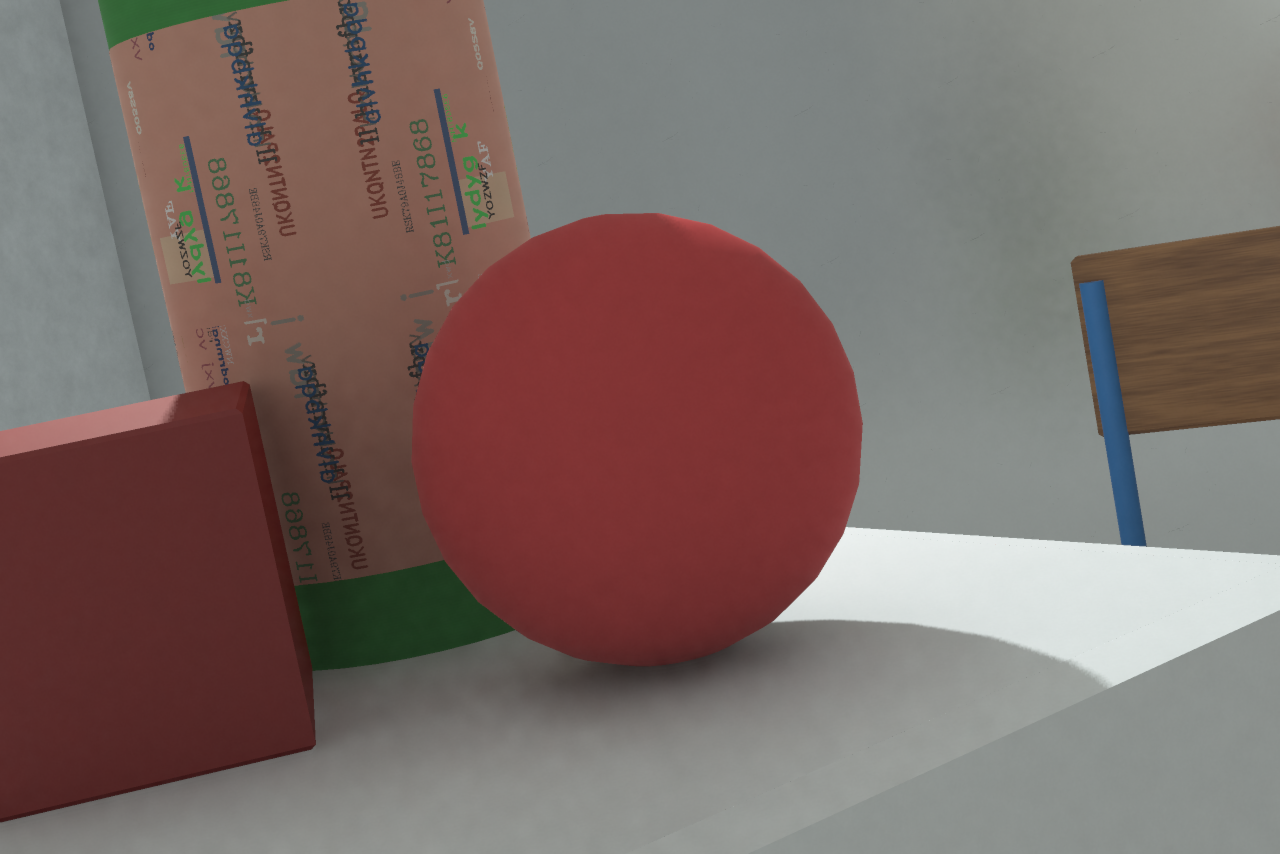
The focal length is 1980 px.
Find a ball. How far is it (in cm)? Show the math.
Pixel: (637, 439)
Edges: (637, 213), (637, 665)
Apparent size = 665 - 213 = 452 px
Real size ~ 6.4 cm
Distance = focal length * real size / apparent size = 1980 * 6.4 / 452 = 28.0 cm
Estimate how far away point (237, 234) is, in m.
0.32
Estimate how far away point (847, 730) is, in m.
0.25
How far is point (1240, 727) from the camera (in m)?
0.26
